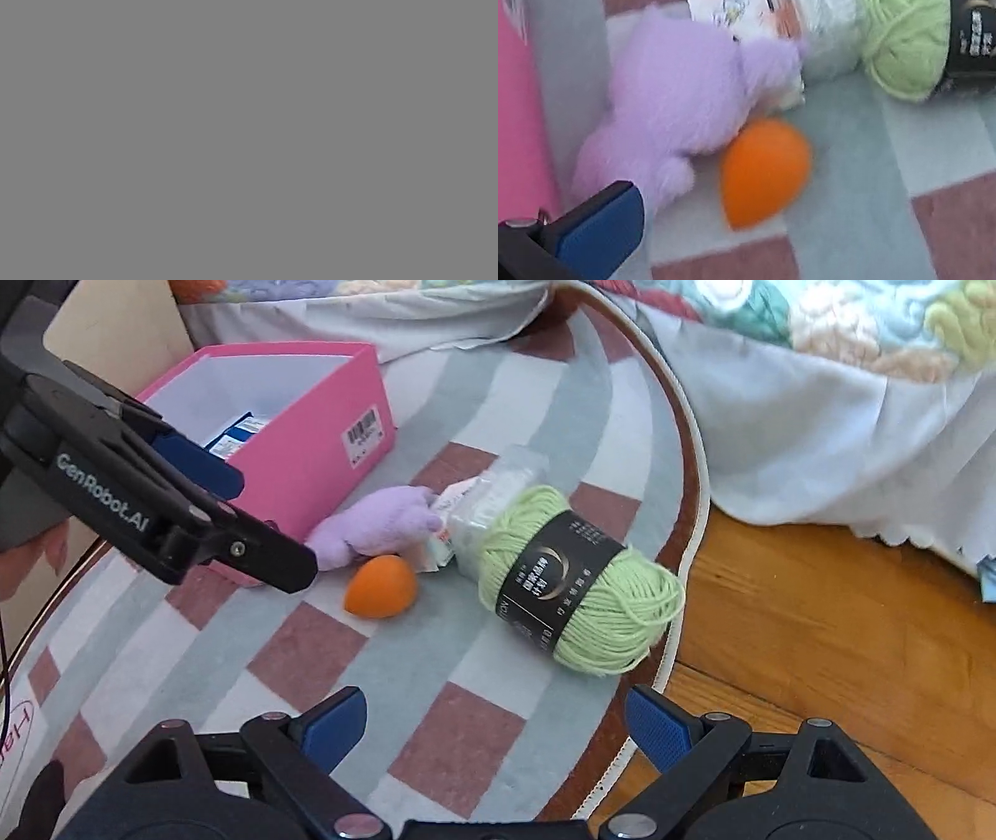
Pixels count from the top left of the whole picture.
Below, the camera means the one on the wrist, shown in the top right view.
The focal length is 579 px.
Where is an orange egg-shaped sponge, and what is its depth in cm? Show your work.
Position in the image: (765, 170)
Endpoints: (724, 213), (799, 131)
Apparent span = √((799 - 724)² + (213 - 131)²) = 111 px
Real span ≈ 5.1 cm
Distance = focal length × real span / apparent span = 579 × 5.1 / 111 = 26.6 cm
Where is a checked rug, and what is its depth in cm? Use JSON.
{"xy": [892, 162], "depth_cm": 29.3}
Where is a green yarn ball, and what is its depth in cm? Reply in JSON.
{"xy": [970, 19], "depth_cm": 25.4}
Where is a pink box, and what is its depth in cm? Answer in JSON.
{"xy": [499, 55], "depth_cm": 21.4}
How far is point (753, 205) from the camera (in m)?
0.253
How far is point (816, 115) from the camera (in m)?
0.298
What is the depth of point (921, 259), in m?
0.272
